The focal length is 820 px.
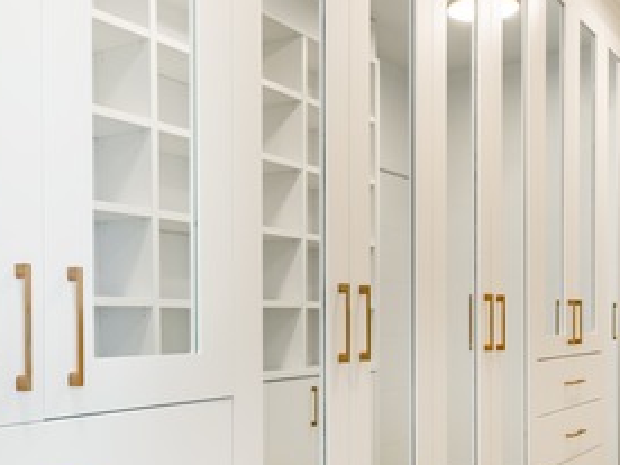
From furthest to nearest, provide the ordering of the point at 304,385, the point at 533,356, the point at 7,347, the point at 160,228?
1. the point at 533,356
2. the point at 304,385
3. the point at 160,228
4. the point at 7,347

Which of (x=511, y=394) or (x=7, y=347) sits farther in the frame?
(x=511, y=394)

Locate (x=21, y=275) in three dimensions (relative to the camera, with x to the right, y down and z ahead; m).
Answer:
(-0.44, 0.07, 1.31)

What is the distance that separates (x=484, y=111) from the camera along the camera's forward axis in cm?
270

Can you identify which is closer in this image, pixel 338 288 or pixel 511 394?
pixel 338 288

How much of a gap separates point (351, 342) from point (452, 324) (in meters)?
0.63

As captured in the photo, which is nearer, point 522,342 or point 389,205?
point 389,205

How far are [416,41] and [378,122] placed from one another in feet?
1.13

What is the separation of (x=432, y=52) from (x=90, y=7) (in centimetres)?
125

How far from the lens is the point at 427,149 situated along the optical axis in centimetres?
241

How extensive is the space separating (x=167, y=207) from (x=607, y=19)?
3.09m

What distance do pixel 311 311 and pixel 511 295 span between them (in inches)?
45.5

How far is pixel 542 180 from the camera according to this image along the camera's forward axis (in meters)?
3.11

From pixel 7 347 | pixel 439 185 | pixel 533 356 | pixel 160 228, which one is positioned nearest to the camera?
pixel 7 347

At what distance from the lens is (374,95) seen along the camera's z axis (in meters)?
2.17

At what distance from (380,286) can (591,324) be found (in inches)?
70.0

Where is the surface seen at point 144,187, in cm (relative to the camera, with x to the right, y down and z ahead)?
(-30, -8, 156)

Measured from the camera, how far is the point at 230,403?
1.68 m

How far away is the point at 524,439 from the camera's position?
9.38 feet

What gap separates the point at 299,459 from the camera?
6.09ft

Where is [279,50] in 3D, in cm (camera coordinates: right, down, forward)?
(-6, -41, 190)

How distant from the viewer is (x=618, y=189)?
13.1ft

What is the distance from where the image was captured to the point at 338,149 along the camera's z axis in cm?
200
